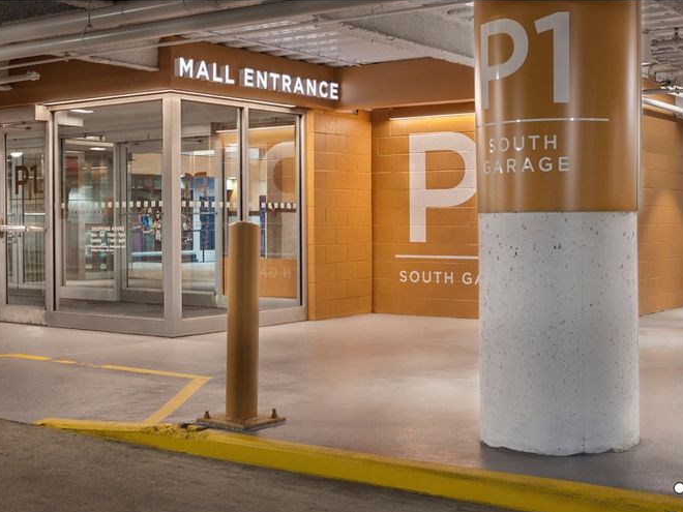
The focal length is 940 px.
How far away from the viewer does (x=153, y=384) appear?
820 cm

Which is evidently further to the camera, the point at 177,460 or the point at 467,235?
the point at 467,235

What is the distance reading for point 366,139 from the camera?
46.3 feet

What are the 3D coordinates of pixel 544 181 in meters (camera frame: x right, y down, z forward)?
(1.18, -0.43, 5.49)

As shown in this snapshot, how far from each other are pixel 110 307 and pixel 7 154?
8.52 feet

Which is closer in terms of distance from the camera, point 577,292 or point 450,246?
point 577,292

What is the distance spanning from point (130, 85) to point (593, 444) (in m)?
7.81

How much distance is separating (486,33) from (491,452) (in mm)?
2508

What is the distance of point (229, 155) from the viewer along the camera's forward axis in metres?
12.5

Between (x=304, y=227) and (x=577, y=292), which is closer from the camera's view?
(x=577, y=292)

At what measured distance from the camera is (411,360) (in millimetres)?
9539

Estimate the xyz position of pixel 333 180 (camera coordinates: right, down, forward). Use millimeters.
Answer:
(-111, -1081, 13508)

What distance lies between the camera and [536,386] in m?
5.55

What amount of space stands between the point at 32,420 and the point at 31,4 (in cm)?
454

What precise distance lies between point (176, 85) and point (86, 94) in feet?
5.07

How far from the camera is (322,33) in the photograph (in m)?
10.8

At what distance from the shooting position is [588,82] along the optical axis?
544cm

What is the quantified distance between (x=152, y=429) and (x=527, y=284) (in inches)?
105

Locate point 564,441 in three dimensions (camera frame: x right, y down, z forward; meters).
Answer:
(1.30, 1.08, 5.50)

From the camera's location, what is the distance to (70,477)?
5522 mm

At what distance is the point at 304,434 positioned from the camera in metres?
6.11
